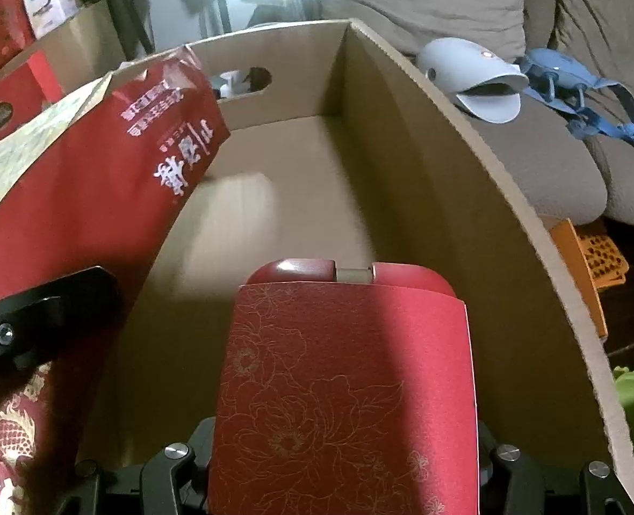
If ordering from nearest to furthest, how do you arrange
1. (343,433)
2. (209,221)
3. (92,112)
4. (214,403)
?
(343,433) < (92,112) < (214,403) < (209,221)

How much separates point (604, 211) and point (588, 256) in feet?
0.763

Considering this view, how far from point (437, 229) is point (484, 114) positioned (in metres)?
0.472

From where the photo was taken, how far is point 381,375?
6.6 centimetres

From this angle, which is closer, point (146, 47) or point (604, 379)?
point (604, 379)

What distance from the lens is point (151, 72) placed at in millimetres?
124

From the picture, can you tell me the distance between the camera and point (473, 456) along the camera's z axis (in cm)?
5.8

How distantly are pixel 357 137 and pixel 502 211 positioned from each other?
0.206 metres

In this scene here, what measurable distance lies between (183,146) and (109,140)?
0.124 ft

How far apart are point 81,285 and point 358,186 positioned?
22.4 cm

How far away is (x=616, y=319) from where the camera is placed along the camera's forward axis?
672 mm

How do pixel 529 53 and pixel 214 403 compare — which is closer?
pixel 214 403

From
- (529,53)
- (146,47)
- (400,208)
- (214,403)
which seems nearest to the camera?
(214,403)

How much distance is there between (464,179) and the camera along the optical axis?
0.139 m

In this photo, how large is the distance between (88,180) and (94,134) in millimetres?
21

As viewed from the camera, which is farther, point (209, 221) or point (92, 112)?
point (209, 221)

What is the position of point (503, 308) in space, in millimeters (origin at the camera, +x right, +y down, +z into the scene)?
(77, 19, 121)

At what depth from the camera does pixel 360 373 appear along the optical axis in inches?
2.64

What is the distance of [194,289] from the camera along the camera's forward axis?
222mm

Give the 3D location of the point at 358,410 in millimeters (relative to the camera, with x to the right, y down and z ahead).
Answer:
(8, 31, 63)

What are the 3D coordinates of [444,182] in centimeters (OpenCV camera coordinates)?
(6.4, -4.0, 15.8)

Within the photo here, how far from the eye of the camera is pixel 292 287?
8.0 cm

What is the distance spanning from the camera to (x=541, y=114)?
21.43 inches
